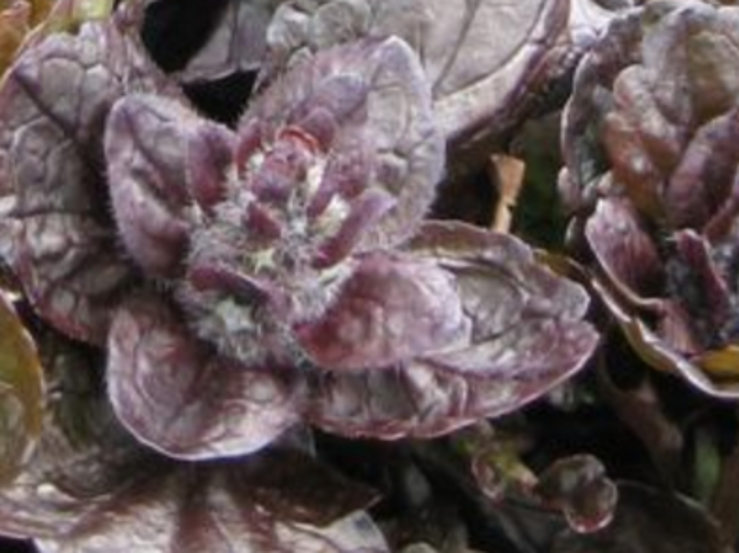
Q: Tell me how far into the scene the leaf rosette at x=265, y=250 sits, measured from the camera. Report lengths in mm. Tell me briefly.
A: Relative to the camera, the leaf rosette at x=265, y=250 sits at a depth of 423 mm.
